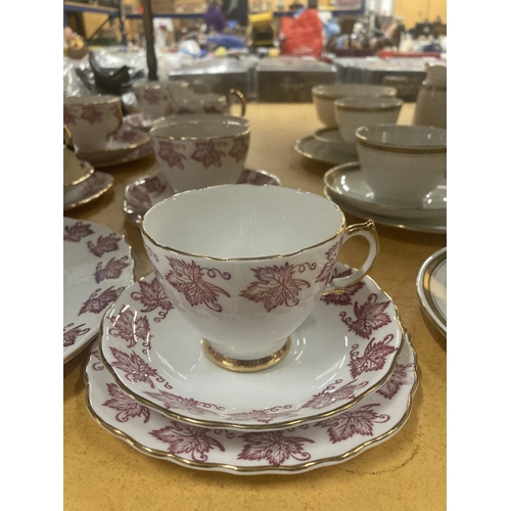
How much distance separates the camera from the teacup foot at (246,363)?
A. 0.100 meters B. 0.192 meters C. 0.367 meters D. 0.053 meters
C
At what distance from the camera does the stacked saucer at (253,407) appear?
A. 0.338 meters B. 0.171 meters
A
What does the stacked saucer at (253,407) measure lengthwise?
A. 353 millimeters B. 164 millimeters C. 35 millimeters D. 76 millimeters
B
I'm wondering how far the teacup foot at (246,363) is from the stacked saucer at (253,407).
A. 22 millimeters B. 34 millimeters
B
